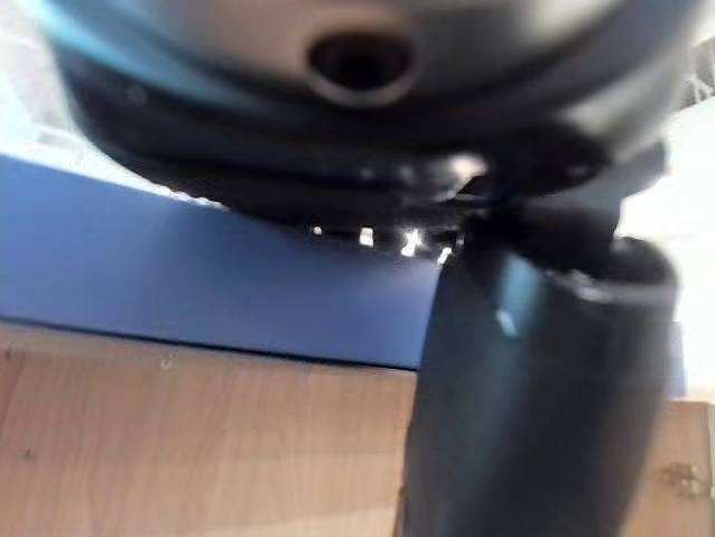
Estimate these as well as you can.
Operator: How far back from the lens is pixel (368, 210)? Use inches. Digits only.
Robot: 2.5
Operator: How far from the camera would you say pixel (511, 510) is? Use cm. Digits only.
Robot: 5.6
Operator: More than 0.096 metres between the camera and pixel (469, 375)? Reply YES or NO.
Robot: NO.
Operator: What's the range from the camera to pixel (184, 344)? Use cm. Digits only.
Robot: 6.5
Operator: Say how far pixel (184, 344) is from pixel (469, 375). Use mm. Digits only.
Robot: 55
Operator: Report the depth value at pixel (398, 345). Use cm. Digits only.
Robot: 8.6
